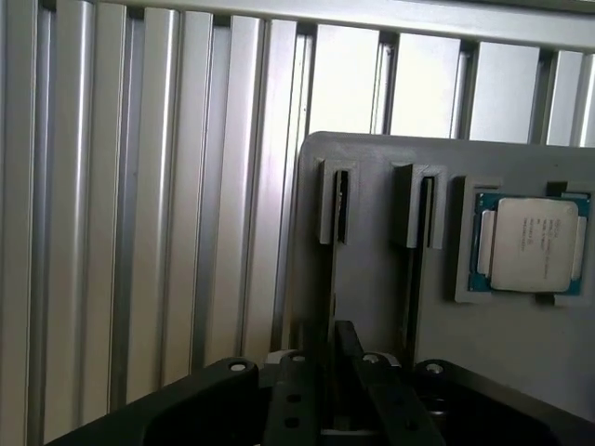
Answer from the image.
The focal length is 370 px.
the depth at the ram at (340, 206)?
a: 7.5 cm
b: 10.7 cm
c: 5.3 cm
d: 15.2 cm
d
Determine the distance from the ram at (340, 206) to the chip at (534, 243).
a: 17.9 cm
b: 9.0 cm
b
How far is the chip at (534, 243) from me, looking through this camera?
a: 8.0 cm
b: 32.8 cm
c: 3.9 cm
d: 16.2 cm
d
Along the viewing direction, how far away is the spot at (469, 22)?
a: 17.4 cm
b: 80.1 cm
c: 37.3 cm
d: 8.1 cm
a
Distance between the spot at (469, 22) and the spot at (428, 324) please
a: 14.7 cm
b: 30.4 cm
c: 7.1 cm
a
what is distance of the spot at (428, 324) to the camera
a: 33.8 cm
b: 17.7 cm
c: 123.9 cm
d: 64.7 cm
b
